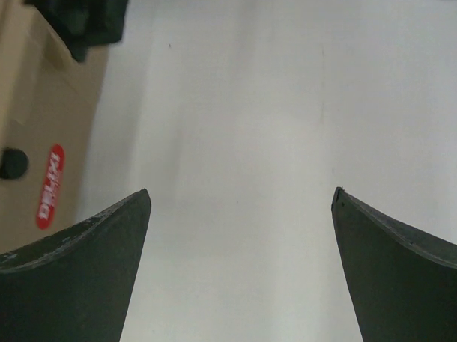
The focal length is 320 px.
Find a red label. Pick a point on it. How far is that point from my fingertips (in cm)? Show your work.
Where the fingertips would meet: pixel (240, 199), depth ≈ 14.9 cm
Red label: pixel (48, 203), depth ≈ 28.7 cm
Forward = object depth - fingertip depth = 28.7 - 14.9 = 13.8 cm
Right of the fingertips ≈ -17.4 cm
Down from the fingertips ≈ 2.0 cm
Straight-line distance = √(forward² + right² + down²) = √(13.8² + (-17.4)² + 2.0²) = 22.3 cm
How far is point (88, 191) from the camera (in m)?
0.36
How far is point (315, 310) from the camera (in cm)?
32.4
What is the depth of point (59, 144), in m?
0.30
